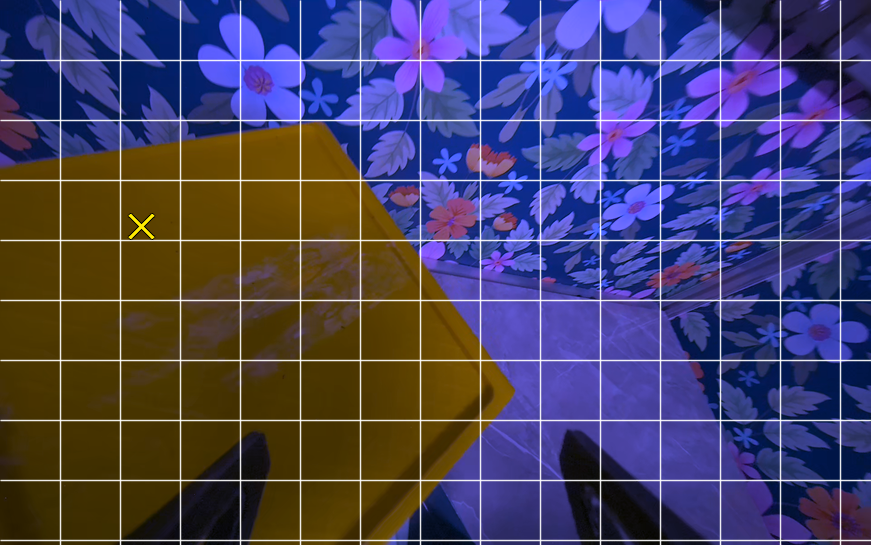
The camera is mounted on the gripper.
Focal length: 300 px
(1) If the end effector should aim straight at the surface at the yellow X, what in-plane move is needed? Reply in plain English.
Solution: For the TCP to aim directly at the surface at the yellow X, the required in-plane correction is 130 mm left and 43 mm up.
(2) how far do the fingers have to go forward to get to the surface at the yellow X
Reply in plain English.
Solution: The forward distance from the fingertips along the approach axis to the surface at the yellow X is 74 mm.
